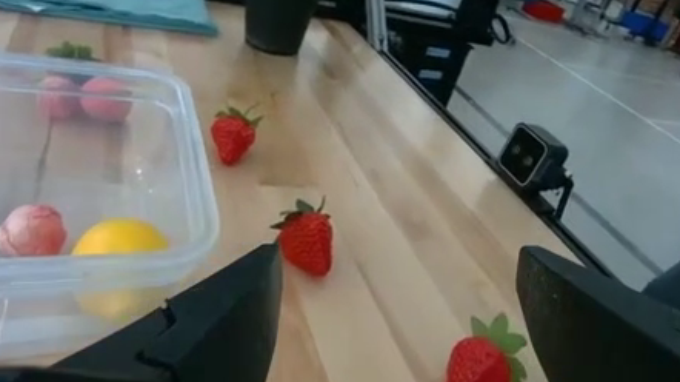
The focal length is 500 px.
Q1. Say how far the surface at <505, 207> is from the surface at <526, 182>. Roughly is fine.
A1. Around 3 centimeters.

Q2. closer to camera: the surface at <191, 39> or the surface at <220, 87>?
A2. The surface at <220, 87>.

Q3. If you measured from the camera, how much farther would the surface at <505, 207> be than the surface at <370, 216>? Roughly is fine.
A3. Around 6 centimeters.

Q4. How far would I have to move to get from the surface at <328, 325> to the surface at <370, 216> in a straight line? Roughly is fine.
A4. Around 11 centimeters.

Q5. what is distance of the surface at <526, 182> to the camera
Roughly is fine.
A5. Around 44 centimeters.

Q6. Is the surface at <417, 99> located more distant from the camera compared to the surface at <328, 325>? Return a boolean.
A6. True

